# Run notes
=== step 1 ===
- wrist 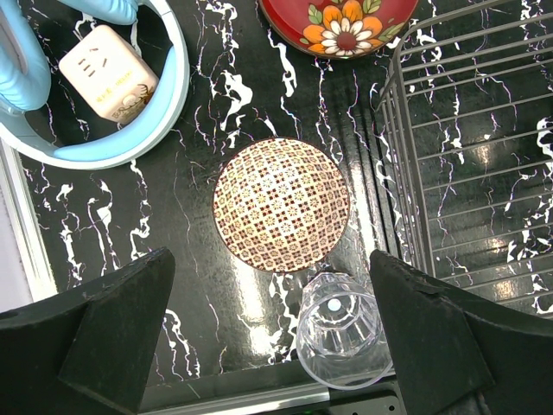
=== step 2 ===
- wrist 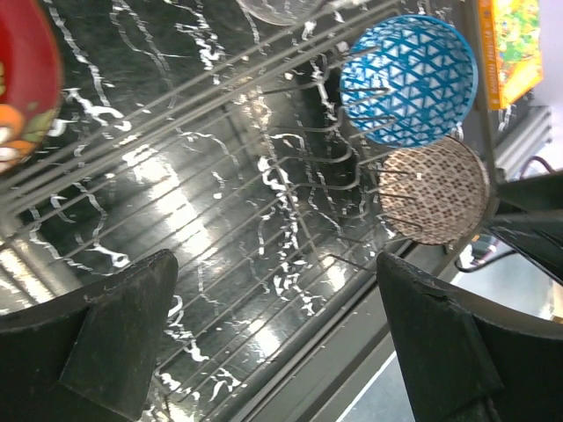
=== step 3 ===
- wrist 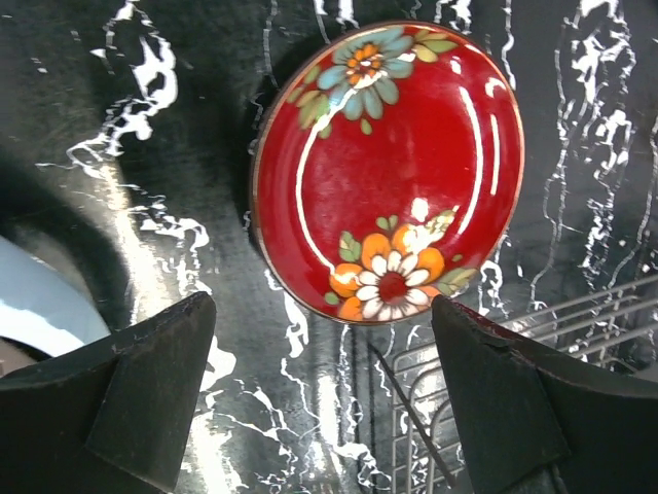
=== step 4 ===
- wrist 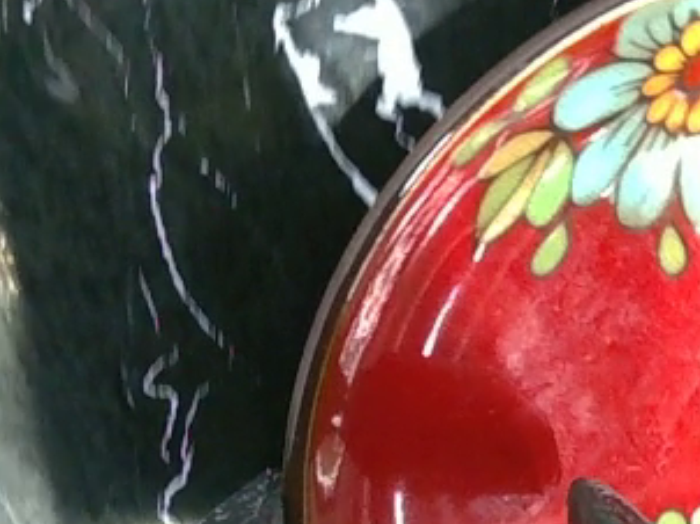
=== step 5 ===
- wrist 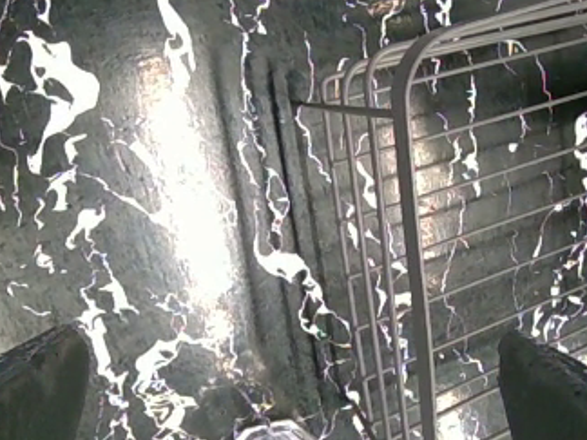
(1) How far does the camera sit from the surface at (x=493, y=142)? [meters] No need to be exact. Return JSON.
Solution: {"estimate_m": 0.41}
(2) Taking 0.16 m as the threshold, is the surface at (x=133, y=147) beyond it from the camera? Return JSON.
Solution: {"estimate": true}
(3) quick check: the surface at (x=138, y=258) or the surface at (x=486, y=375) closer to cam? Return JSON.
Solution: {"estimate": "surface at (x=138, y=258)"}
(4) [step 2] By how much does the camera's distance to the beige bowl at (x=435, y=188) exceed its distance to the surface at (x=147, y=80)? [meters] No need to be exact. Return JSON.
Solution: {"estimate_m": 0.09}
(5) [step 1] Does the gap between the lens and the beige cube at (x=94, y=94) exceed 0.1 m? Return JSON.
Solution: {"estimate": true}
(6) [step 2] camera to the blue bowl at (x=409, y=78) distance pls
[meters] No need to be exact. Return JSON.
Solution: {"estimate_m": 0.32}
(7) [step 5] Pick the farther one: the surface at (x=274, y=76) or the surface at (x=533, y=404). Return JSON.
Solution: {"estimate": "surface at (x=274, y=76)"}
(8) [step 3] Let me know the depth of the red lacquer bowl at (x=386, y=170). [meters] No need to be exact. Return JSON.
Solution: {"estimate_m": 0.22}
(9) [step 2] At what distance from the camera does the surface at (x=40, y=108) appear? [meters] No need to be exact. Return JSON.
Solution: {"estimate_m": 0.22}
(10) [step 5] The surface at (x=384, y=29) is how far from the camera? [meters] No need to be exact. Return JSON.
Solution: {"estimate_m": 0.37}
